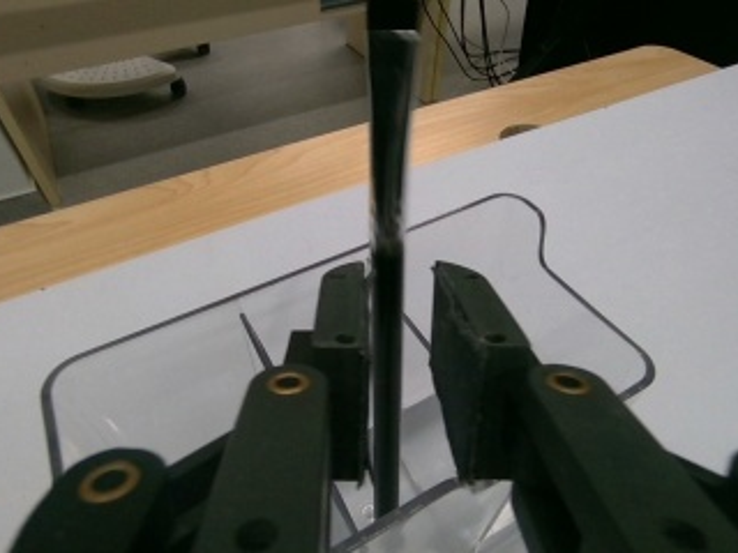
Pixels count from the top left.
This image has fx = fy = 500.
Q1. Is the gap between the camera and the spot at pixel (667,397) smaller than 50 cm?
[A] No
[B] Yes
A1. B

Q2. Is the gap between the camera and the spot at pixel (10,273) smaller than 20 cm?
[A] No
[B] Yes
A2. A

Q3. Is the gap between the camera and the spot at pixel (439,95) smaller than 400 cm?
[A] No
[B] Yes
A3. B

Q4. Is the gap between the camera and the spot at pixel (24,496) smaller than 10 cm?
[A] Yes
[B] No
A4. B

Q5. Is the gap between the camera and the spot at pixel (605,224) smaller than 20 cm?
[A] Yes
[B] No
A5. B

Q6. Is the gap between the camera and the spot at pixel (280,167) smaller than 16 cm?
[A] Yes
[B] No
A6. B

